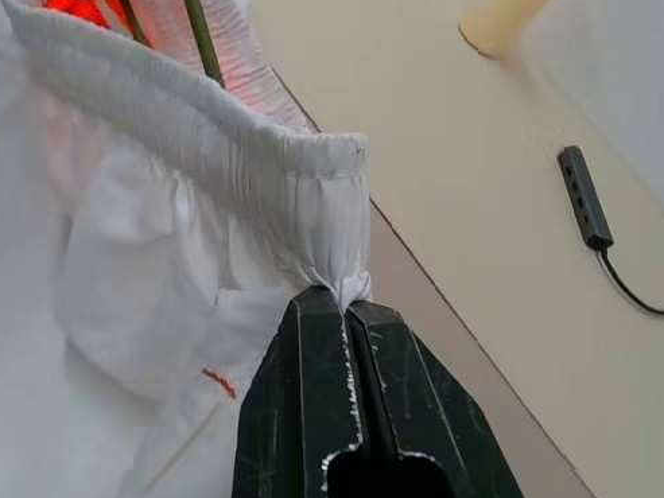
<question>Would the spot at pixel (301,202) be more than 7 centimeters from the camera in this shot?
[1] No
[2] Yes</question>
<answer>[2]</answer>
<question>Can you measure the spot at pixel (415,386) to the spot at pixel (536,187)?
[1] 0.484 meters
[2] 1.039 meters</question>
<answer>[1]</answer>
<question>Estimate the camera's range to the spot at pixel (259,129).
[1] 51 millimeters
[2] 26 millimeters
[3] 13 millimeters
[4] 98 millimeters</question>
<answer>[4]</answer>
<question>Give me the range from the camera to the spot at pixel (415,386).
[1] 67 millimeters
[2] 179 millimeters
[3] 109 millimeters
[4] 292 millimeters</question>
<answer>[1]</answer>
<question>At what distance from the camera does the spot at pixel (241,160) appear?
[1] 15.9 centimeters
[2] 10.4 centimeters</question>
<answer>[2]</answer>
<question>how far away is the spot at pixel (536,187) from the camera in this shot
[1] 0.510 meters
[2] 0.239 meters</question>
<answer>[1]</answer>
